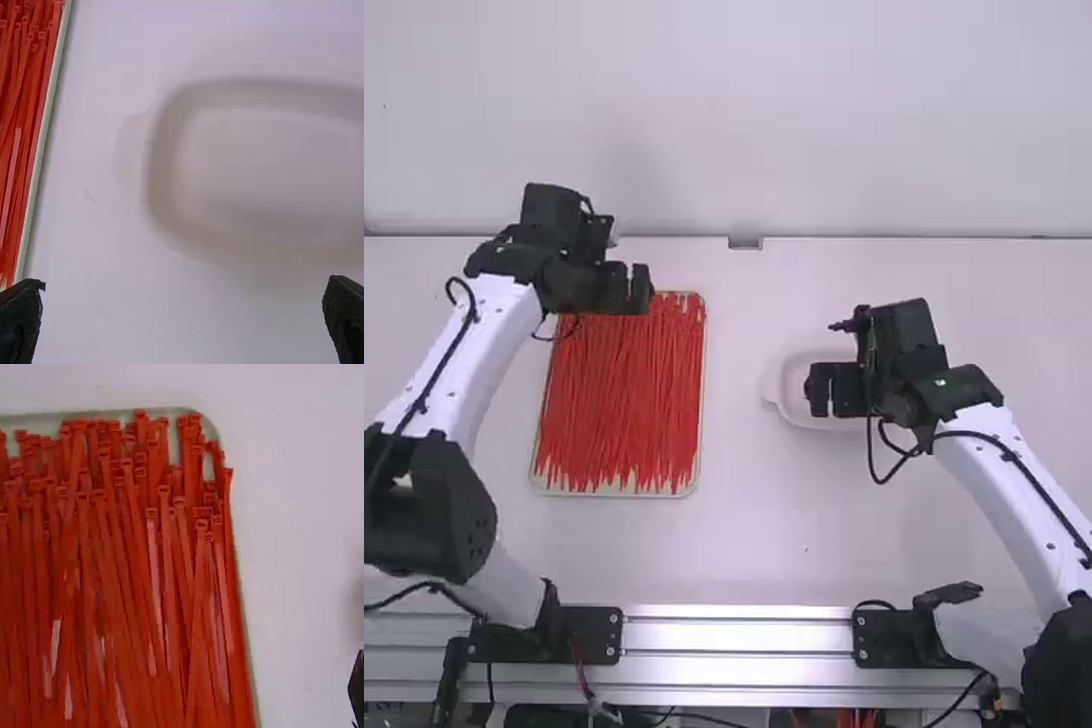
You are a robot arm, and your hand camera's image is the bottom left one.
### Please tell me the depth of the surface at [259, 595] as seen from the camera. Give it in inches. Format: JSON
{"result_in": 12.8}

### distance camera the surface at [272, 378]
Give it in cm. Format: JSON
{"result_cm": 34.1}

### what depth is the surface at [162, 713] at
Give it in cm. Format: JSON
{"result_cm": 28.6}

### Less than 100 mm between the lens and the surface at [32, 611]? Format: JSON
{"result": false}

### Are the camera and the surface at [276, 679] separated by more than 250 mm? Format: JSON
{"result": true}

